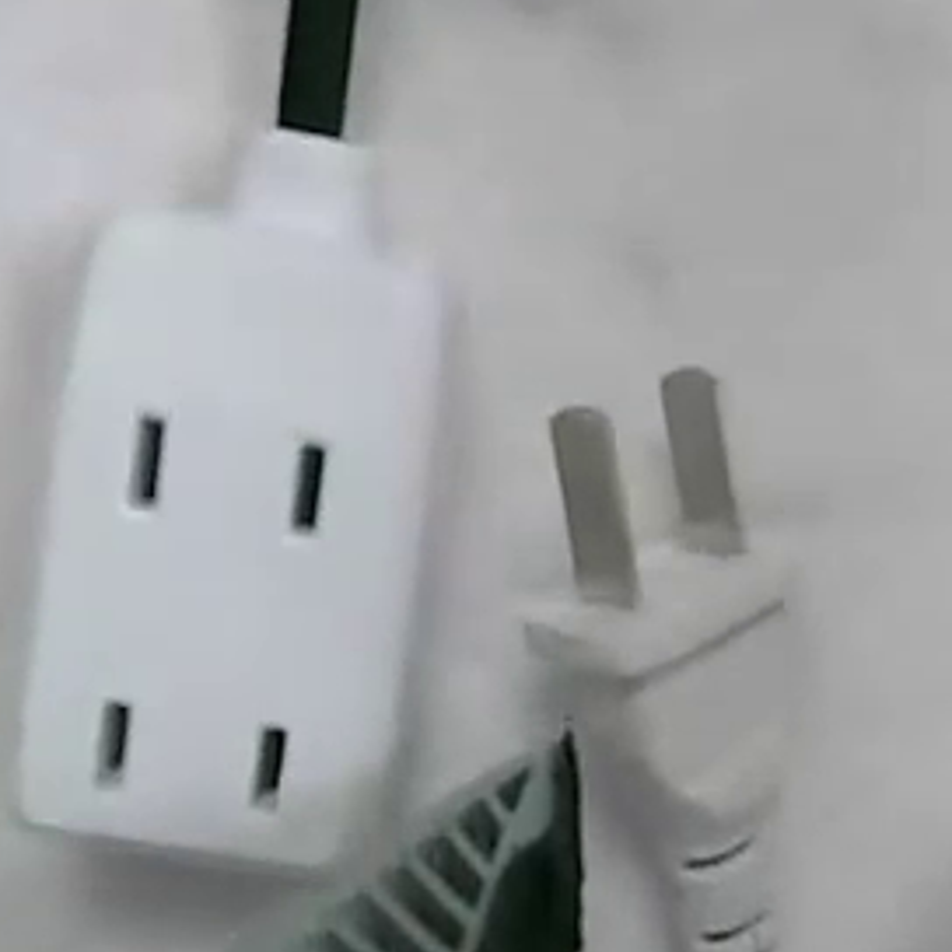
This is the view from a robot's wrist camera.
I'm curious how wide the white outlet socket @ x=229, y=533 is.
~32 mm.
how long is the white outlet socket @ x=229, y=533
~63 mm.
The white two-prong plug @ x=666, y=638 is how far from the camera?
~137 mm.
